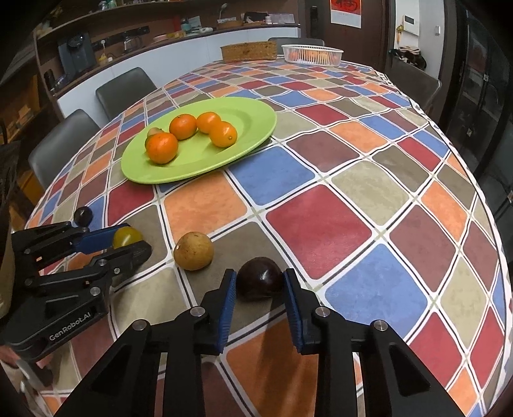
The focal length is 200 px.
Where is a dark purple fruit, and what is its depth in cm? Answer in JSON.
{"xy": [260, 278], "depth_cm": 11.1}
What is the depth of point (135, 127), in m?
0.33
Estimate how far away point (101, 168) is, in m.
0.25
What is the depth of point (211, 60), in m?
1.44
